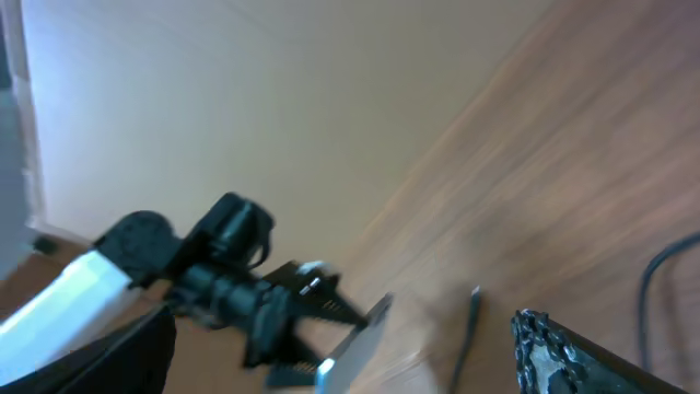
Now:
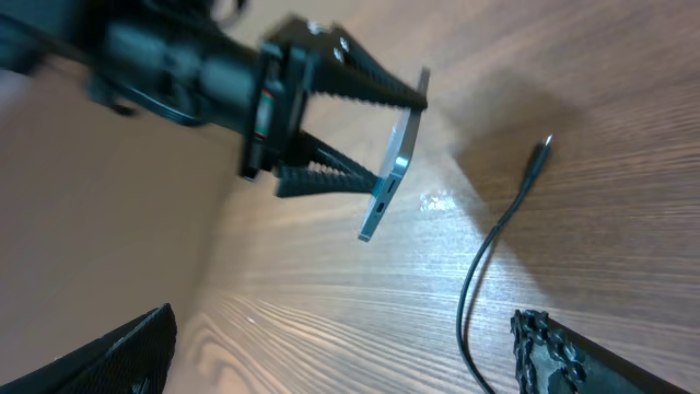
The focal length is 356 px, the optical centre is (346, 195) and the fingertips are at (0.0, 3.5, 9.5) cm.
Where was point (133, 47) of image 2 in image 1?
[197, 278]
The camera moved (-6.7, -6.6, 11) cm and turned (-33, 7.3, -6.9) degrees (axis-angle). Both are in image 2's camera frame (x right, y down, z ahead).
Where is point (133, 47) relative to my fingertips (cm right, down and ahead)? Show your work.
In image 1: (197, 278)
Lens distortion: too large to triangulate
Depth: about 20.4 cm
Right of the camera: about -12.3 cm
Down from the camera: about -8.6 cm
From the fingertips = (right, down, depth) - fingertips = (-12.3, -8.6, 20.4) - (0.0, 3.5, 9.5) = (-12.3, -12.1, 10.9) cm
Between the fingers? no
